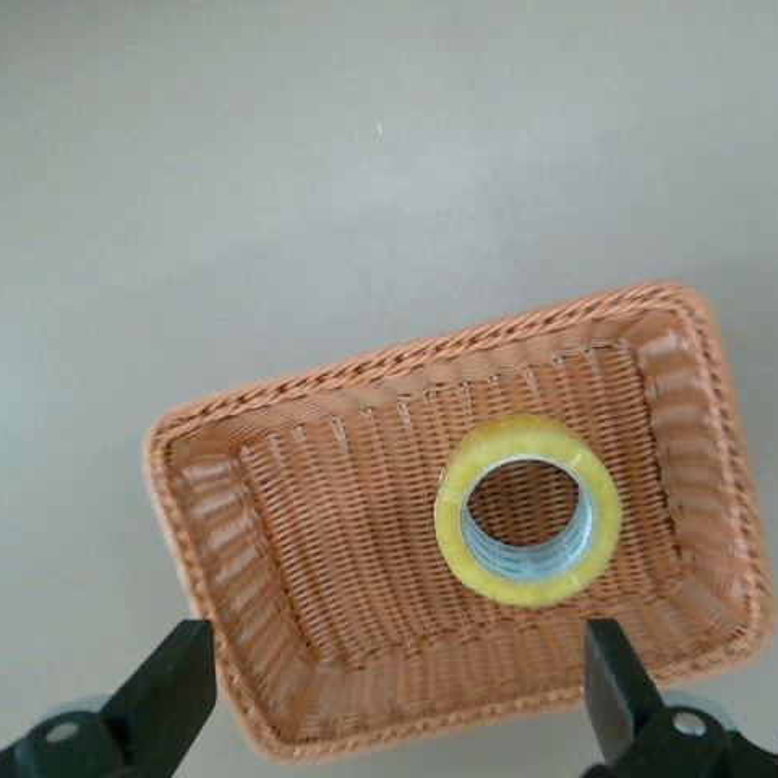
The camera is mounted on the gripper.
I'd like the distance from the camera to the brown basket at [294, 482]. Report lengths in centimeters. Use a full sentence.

Measured from the camera, the brown basket is 43cm away.

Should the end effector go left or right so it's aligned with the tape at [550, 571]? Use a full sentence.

In this image, the tape sits on the gripper's right.

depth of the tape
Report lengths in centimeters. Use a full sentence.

The distance from the camera to the tape is 38cm.

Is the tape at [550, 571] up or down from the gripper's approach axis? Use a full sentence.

For pointing at the tape at [550, 571], the required vertical shift in gripper coordinates is down.

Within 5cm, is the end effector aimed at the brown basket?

Nope.

